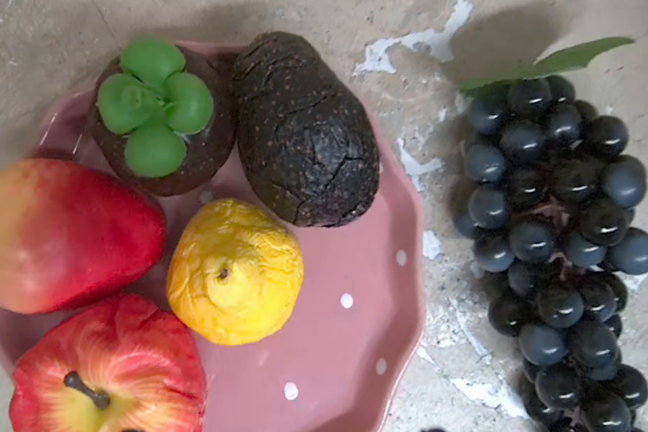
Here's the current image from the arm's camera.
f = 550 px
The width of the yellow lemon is 2 inches.
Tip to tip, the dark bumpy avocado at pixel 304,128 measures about 3 inches.
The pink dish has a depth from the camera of 10 inches.
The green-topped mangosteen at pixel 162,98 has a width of 2 inches.
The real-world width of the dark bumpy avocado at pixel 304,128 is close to 2 inches.
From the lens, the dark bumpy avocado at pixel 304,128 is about 8 inches away.
